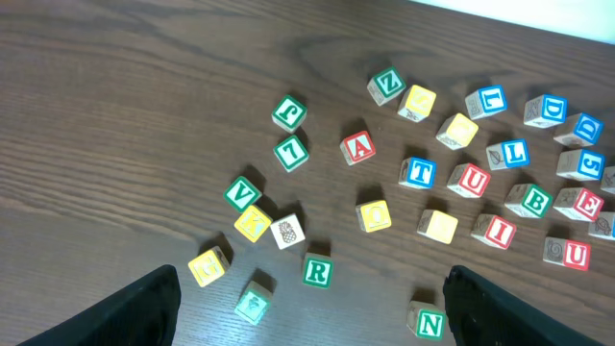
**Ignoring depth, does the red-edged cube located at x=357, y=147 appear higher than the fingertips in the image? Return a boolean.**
true

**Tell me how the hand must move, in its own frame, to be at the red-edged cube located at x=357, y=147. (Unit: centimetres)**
right 5.5 centimetres, then down 5.8 centimetres, then forward 26.1 centimetres

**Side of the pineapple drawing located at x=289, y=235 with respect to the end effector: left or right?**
left

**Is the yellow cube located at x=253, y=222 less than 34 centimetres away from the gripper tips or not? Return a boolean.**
true

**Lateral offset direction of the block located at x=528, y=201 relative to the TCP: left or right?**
right

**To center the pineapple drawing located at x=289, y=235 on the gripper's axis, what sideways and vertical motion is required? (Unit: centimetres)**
left 2.1 centimetres, then down 14.0 centimetres

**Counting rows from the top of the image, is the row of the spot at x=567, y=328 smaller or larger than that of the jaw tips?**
larger

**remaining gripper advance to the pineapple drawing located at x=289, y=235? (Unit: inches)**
approx. 8.1 inches

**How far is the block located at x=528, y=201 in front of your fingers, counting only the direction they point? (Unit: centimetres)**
approx. 23.8 centimetres

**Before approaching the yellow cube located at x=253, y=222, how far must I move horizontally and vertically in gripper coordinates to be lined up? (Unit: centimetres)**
left 6.1 centimetres, then down 12.6 centimetres

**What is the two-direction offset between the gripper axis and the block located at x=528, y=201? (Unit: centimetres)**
right 25.5 centimetres, then down 11.5 centimetres

